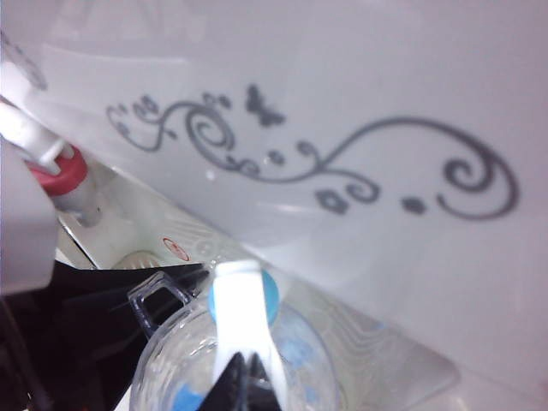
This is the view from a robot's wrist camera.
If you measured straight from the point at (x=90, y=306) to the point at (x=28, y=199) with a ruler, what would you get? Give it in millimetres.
82
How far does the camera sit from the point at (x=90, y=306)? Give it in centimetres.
16.3
